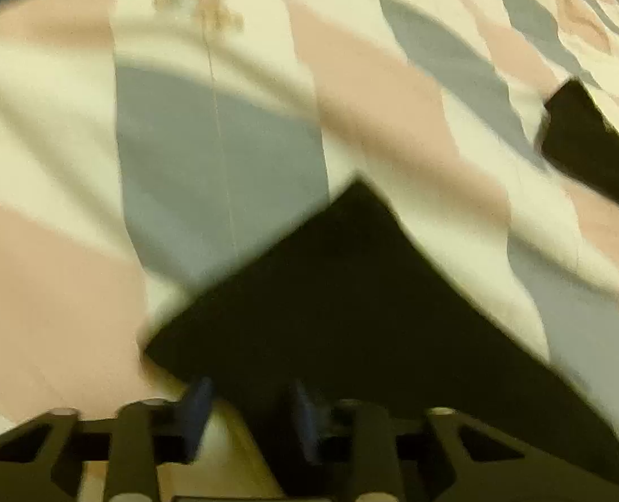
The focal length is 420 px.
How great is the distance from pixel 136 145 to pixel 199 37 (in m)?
0.079

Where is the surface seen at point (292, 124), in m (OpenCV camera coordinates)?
(-0.009, -0.072, 0.232)

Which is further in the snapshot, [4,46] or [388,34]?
[388,34]

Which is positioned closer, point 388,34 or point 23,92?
point 23,92

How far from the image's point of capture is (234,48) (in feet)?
0.748

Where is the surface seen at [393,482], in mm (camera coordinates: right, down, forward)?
(16, 40, 65)

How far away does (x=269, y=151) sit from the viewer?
22.4 centimetres

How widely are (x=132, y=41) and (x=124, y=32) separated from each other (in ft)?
0.036

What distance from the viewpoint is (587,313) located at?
26.4cm

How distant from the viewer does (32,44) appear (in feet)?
0.690

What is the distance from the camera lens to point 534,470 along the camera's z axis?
0.065 metres

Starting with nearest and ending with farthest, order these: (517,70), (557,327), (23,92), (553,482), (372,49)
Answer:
(553,482) < (23,92) < (557,327) < (372,49) < (517,70)

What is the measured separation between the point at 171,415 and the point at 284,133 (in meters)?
0.173

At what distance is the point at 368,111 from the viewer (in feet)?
0.841

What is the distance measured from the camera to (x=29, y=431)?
73 mm

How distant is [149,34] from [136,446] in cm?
23.4

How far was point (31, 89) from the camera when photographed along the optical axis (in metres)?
0.201

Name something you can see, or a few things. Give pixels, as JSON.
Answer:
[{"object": "bed", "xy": [206, 159]}]
